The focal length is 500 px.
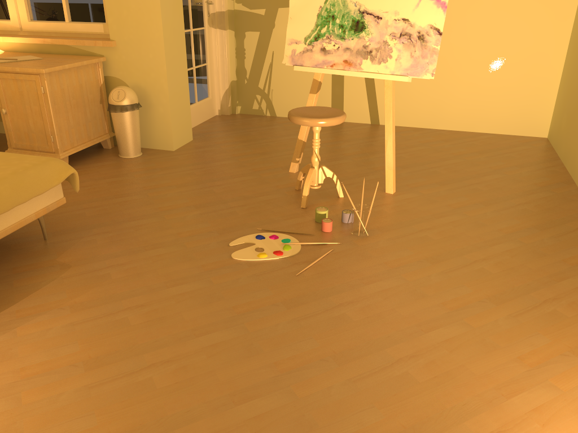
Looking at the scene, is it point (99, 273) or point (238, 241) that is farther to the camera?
point (238, 241)

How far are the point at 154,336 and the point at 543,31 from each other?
4.04 meters

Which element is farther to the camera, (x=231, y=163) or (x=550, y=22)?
(x=550, y=22)

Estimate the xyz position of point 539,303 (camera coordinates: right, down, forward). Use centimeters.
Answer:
(107, 37, 214)

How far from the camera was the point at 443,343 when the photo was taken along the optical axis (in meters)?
1.90

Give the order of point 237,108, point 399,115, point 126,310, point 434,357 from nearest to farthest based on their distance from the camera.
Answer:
point 434,357 → point 126,310 → point 399,115 → point 237,108

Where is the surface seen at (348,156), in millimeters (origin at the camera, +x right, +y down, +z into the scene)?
(474, -479, 3986)

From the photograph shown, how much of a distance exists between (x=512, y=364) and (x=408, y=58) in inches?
75.3

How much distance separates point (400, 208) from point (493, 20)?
2.31 metres

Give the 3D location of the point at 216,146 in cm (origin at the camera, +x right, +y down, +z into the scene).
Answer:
(-61, -58, 420)

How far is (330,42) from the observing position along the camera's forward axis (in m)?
3.24

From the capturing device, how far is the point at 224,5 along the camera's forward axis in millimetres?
4790

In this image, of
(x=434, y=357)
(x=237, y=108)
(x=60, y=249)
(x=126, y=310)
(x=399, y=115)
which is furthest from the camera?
(x=237, y=108)

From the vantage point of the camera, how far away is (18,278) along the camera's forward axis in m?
2.30

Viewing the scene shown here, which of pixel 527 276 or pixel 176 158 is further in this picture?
pixel 176 158

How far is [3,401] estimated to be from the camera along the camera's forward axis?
1617mm

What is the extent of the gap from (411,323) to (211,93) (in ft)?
12.2

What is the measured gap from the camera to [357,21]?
3131 mm

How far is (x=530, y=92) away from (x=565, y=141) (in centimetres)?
74

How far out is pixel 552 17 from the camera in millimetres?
4148

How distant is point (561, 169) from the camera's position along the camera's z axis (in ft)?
12.3

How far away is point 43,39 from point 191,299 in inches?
116

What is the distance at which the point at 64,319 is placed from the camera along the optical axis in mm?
2016
